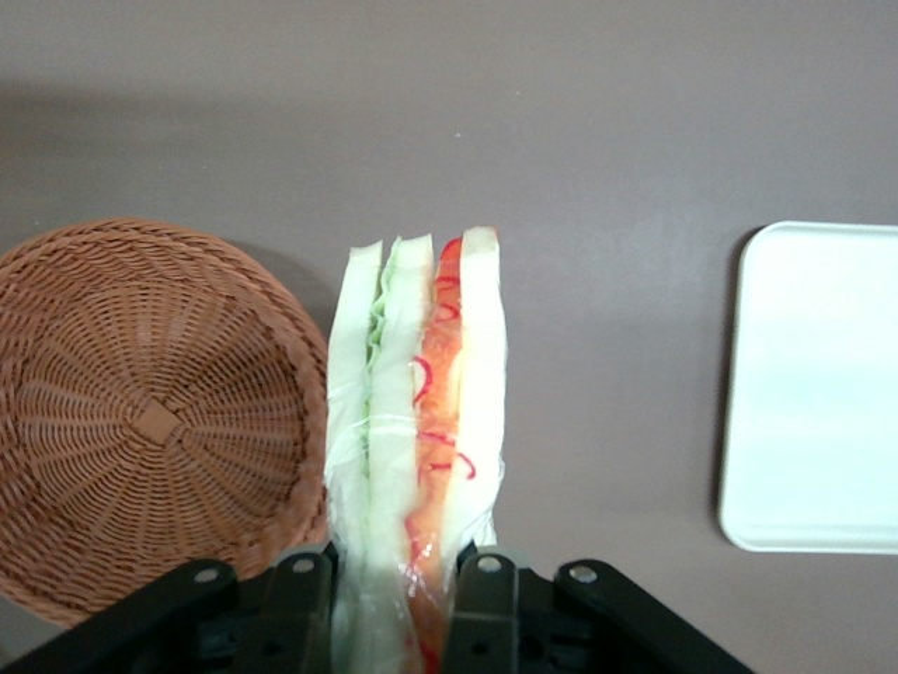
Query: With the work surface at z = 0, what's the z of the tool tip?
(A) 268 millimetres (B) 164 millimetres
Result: (A)
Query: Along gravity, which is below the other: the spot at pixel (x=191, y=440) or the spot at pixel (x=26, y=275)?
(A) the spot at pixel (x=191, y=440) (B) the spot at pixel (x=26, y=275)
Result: (A)
